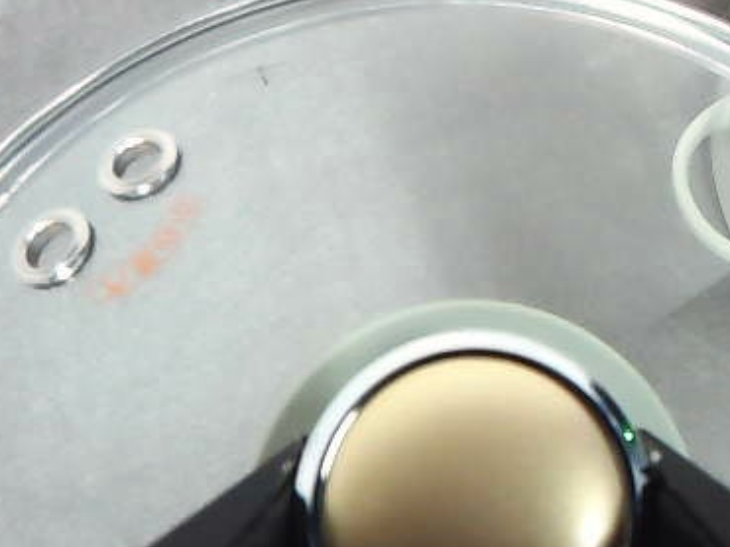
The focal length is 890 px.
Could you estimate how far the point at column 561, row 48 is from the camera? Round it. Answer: The depth is 16 inches.
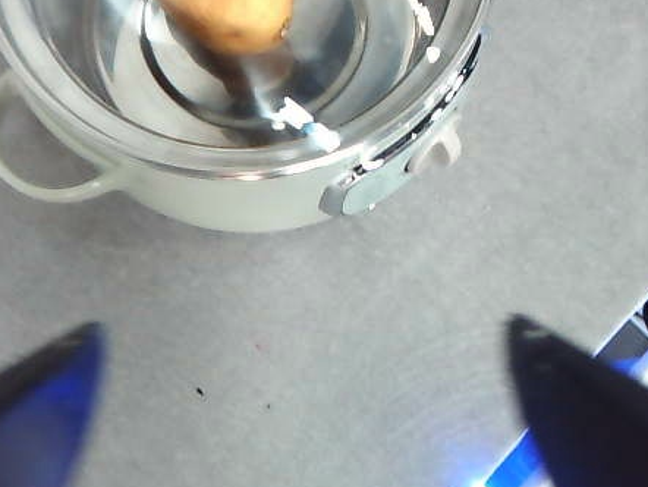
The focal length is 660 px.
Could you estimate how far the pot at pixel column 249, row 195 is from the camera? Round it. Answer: The depth is 12 inches.
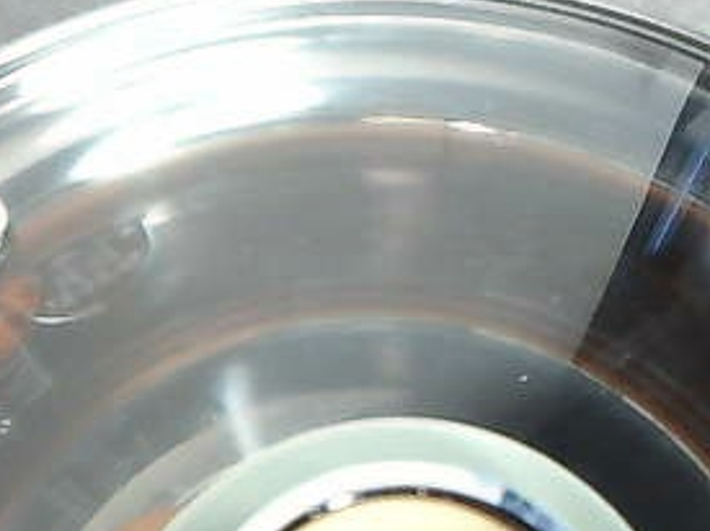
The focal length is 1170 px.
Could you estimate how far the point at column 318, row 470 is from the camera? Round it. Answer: The depth is 5 inches.
